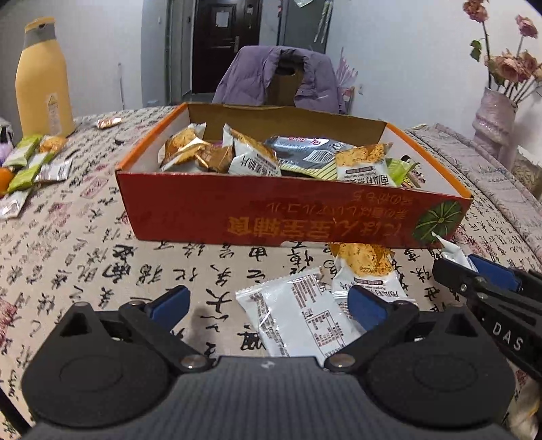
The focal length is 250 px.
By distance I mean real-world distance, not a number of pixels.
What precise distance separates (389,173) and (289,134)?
0.646 ft

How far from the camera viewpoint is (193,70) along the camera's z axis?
3.800m

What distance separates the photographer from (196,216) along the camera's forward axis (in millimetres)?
192

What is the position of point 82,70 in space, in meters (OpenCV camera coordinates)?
(-2.047, -1.702, 1.792)

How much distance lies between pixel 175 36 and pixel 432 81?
3.592 m

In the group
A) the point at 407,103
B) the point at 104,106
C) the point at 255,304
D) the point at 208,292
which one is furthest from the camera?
the point at 104,106

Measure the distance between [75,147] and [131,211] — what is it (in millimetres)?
345

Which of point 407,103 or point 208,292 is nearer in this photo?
point 208,292

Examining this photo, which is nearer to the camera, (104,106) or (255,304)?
(255,304)

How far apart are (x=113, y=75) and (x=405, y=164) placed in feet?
9.544

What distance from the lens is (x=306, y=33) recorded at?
7.426 feet

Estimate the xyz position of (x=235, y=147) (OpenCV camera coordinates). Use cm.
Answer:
(-3.3, -7.6, 23.8)

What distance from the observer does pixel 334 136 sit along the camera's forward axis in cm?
38.0

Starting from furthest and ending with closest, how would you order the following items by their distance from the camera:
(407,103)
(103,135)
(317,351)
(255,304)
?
1. (407,103)
2. (103,135)
3. (255,304)
4. (317,351)

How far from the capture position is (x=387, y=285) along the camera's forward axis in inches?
6.90

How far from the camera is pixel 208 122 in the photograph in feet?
1.171

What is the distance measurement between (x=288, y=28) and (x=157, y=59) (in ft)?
5.200

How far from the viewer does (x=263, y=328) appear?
14.5cm

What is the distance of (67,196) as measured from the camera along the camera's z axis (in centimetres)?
25.0

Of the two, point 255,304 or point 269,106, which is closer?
point 255,304

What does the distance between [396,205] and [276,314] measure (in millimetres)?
132

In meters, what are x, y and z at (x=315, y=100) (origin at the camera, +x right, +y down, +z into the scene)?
(0.214, -0.578, 1.055)

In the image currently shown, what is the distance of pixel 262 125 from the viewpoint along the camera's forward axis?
0.366m
